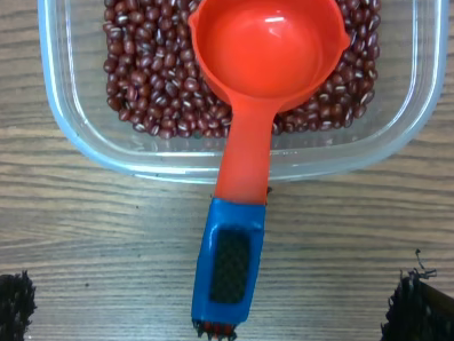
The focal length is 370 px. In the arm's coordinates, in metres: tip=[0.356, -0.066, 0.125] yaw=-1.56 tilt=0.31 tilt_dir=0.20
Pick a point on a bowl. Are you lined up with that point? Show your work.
Bowl: pixel (312, 153)
Spot straight below the gripper: (221, 241)
Offset right in the picture ≈ 0.036 m
Offset up in the picture ≈ 0.030 m
Picture right, in the arm's axes = (cos(yaw), sin(yaw)) = (cos(-1.56), sin(-1.56)) = (0.011, -1.000)
Picture up, in the arm's axes = (-sin(yaw), cos(yaw)) = (1.000, 0.011)
Move = offset right * picture right + offset up * picture up = 0.036 * (0.011, -1.000) + 0.030 * (1.000, 0.011) = (0.030, -0.036) m
Goal = tip + move = (0.356, -0.066) + (0.030, -0.036) = (0.386, -0.102) m
Distance to move = sqrt(0.030^2 + (-0.036)^2) = 0.047 m
Lined up (within 0.02 m)? 0.047 >= 0.02, so no
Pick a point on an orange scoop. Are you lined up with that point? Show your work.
Orange scoop: pixel (267, 23)
Spot straight below the gripper: (221, 241)
Offset right in the picture ≈ 0.019 m
Offset up in the picture ≈ 0.088 m
Picture right, in the arm's axes = (cos(yaw), sin(yaw)) = (cos(-1.56), sin(-1.56)) = (0.011, -1.000)
Picture up, in the arm's axes = (-sin(yaw), cos(yaw)) = (1.000, 0.011)
Move = offset right * picture right + offset up * picture up = 0.019 * (0.011, -1.000) + 0.088 * (1.000, 0.011) = (0.088, -0.018) m
Goal = tip + move = (0.356, -0.066) + (0.088, -0.018) = (0.444, -0.084) m
Distance to move = sqrt(0.088^2 + (-0.018)^2) = 0.090 m
Lined up (within 0.02 m)? 0.090 >= 0.02, so no
